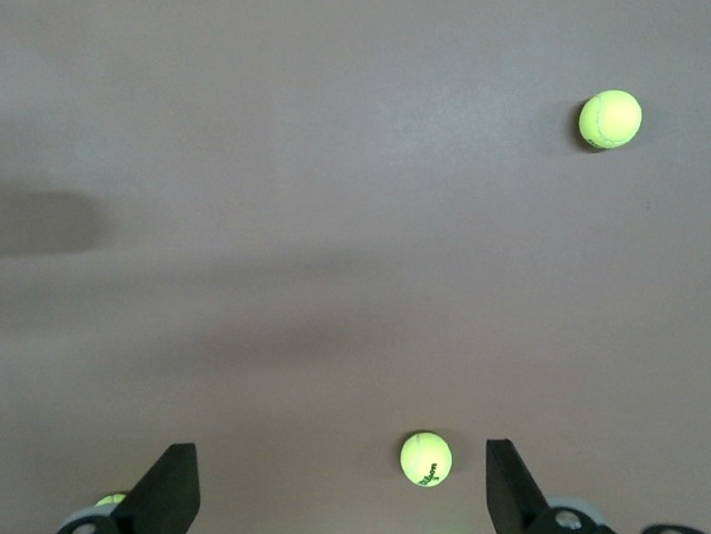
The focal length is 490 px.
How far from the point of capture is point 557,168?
24.03 inches

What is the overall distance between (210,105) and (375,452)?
516 mm

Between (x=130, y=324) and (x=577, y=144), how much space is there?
0.63 meters

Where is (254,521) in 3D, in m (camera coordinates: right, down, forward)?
(-0.149, 0.378, 0.724)

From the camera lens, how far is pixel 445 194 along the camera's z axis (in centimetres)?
62.3

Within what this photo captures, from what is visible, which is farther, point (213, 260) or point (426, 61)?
point (213, 260)

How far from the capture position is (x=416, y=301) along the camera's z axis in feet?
2.14

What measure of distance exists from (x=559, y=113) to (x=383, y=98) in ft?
0.72

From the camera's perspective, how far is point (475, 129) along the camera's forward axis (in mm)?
607

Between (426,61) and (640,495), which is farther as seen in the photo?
(640,495)

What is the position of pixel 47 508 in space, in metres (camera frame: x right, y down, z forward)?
(-0.456, 0.358, 0.736)

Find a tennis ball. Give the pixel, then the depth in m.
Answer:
[424, 458], 0.638 m

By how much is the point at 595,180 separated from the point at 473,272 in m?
0.19

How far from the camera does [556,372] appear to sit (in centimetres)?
66.0

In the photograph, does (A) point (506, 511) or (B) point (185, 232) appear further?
(B) point (185, 232)

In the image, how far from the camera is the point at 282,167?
62.7 cm

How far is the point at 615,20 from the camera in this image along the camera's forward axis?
0.57 meters

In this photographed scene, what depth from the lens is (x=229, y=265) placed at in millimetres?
654
